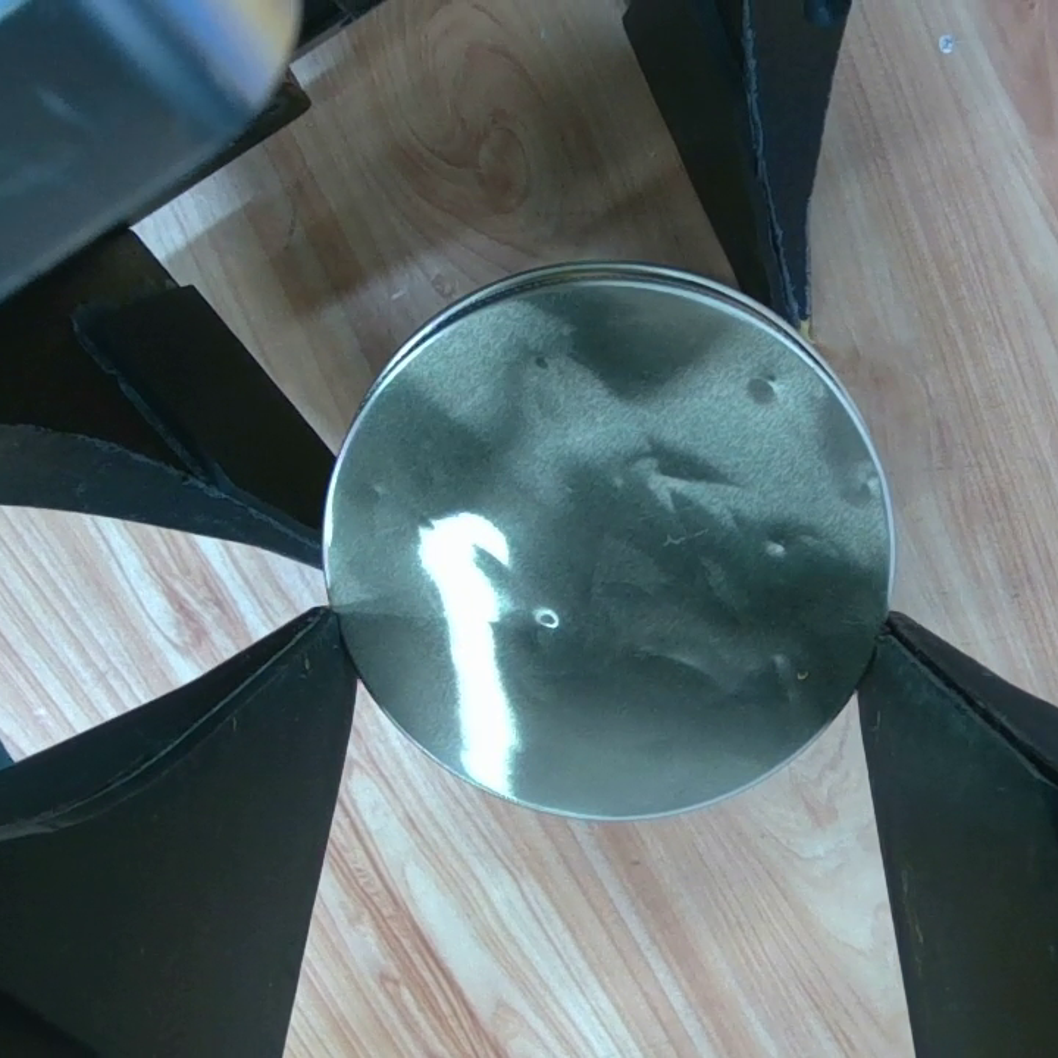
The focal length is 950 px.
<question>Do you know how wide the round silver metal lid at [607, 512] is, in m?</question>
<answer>0.079m</answer>
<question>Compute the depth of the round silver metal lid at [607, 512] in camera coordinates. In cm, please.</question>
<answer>13.0cm</answer>
